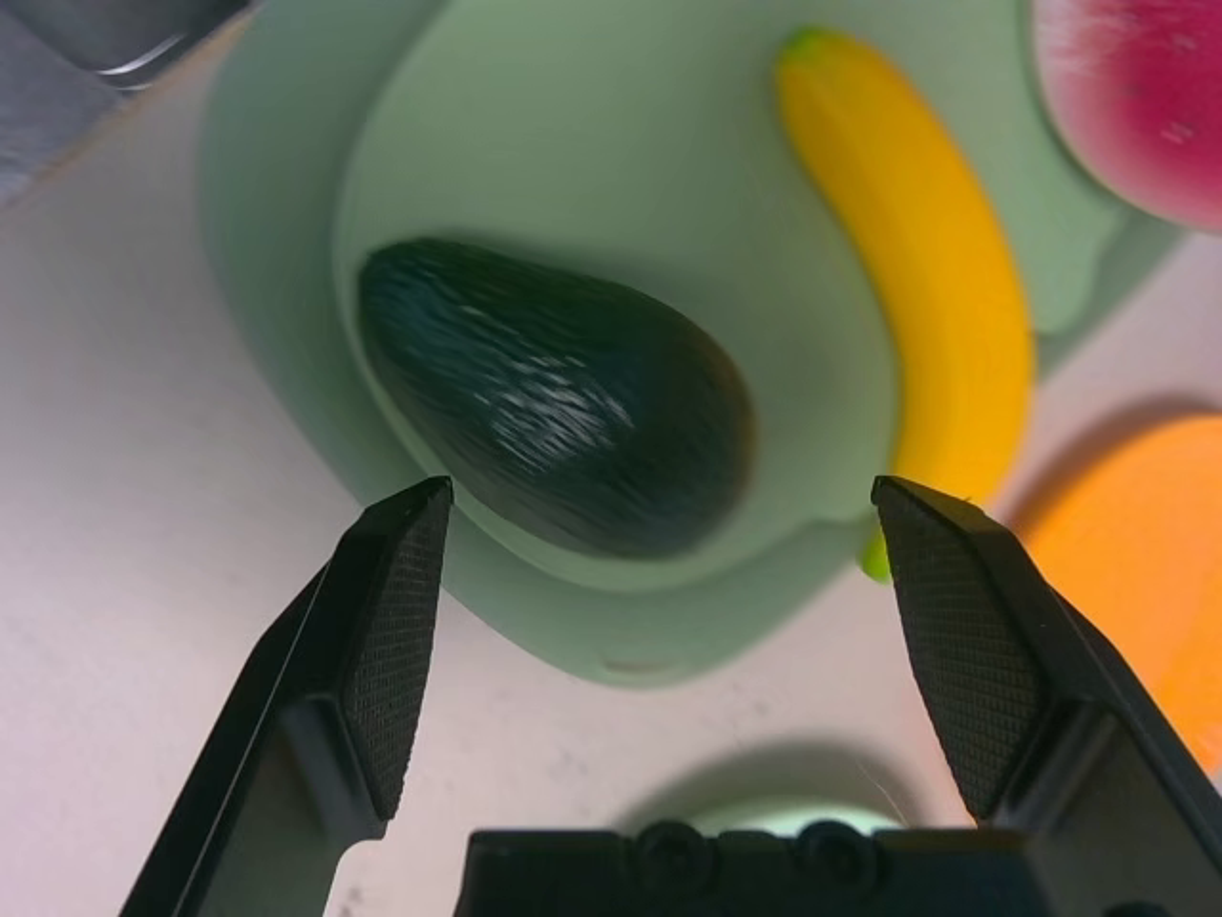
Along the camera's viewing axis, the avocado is 0.167 metres out.
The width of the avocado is 0.064 metres.
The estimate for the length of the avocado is 0.101 metres.
